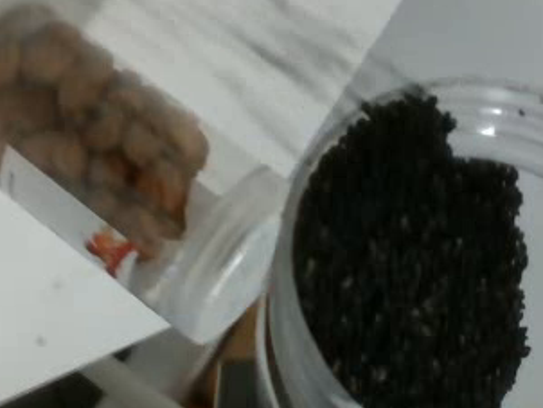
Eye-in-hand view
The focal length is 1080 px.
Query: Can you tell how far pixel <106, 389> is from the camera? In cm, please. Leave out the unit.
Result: 126.4
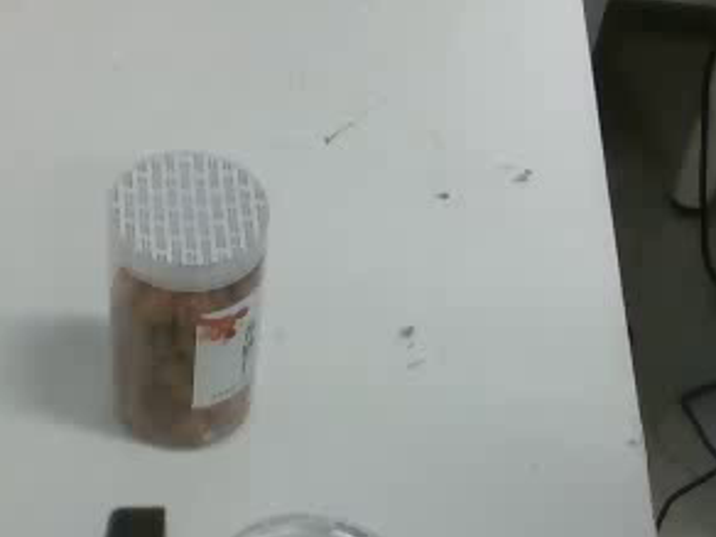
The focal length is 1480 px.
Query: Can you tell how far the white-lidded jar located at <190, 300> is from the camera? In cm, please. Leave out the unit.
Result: 57.7
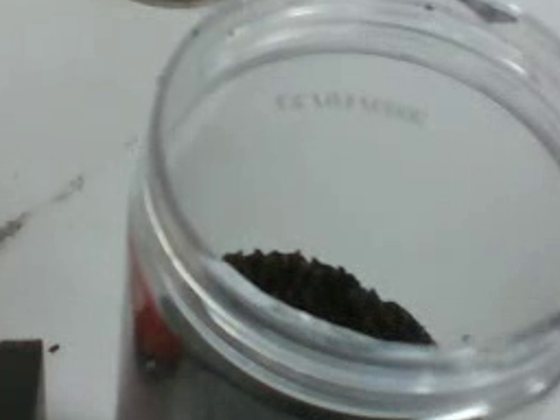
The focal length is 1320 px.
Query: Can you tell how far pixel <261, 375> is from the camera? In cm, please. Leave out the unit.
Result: 16.2
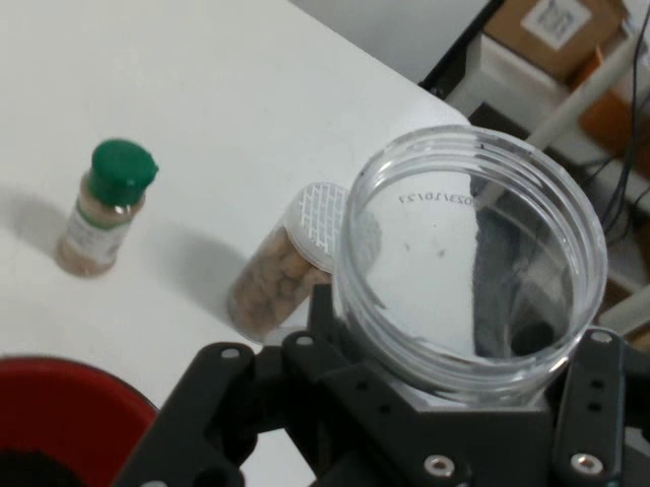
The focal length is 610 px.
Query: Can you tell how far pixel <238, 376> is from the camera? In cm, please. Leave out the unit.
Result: 13.2
